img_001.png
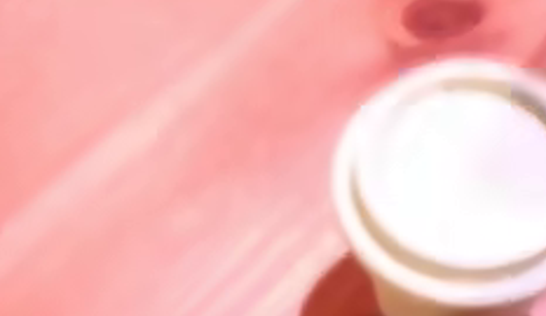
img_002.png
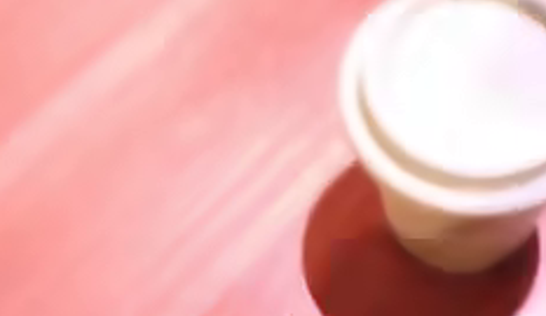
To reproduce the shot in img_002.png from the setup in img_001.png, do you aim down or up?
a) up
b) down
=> b
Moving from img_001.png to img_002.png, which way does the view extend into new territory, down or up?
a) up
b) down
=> b
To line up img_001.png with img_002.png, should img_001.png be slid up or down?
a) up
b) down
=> a
